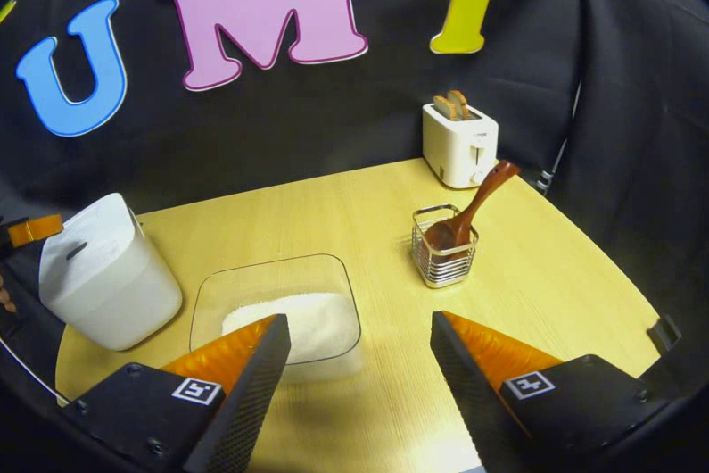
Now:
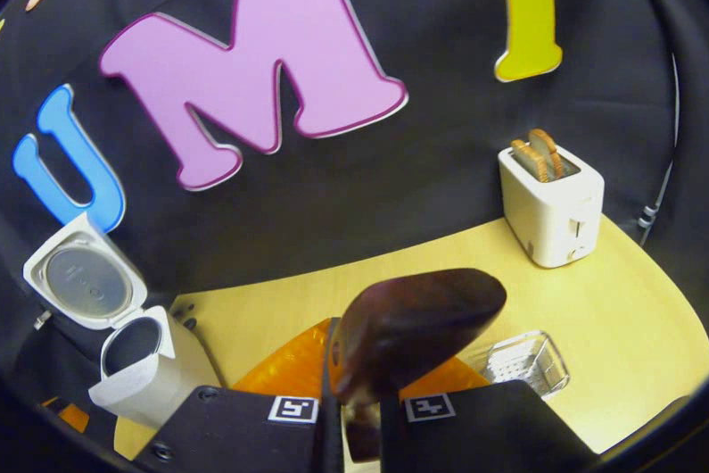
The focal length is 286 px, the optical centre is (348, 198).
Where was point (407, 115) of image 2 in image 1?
[364, 62]
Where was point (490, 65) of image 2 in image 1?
[427, 40]
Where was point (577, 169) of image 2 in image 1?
[479, 117]
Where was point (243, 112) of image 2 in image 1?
[255, 37]
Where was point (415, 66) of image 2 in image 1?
[378, 31]
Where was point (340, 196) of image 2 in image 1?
[301, 116]
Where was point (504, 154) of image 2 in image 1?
[427, 106]
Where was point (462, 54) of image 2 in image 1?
[410, 29]
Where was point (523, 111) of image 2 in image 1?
[446, 77]
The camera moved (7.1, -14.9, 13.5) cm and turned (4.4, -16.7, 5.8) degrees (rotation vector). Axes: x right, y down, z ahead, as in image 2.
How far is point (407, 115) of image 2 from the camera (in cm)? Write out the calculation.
Match in image 1: (364, 62)
Lens distortion: too large to triangulate
Depth by eye ~ 38.3 cm
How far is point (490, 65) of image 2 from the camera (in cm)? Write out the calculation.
Match in image 1: (427, 40)
Lens distortion: too large to triangulate
Depth by eye ~ 34.2 cm
